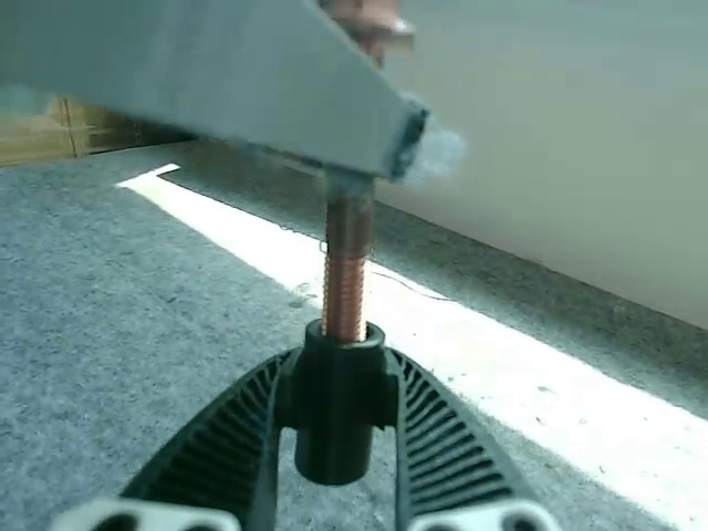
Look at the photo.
Q: Measure the point at (526, 298) to the point at (208, 314), straight line. (in millimetres) Return JSON.
A: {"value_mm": 268}
Q: Measure the point at (562, 493) to the point at (523, 325), straight line. (in millimetres) Return JSON.
A: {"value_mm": 157}
Q: Measure the point at (295, 209) to the point at (451, 354), straight line. (in millimetres) Return JSON.
A: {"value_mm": 275}
Q: Tell me: the point at (208, 314) or the point at (295, 209), which is nearer the camera? Return JSON.
A: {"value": "point at (208, 314)"}
Q: If I'm looking through this camera, how far away is the point at (451, 354) in millimetres? Return JSON.
A: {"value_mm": 361}
Q: If you measured from the camera, would the point at (562, 493) or the point at (526, 298) be closer? Return JSON.
A: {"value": "point at (562, 493)"}
Q: Depth of the point at (509, 500) from the viewer in millimetres? Return JSON.
A: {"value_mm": 76}
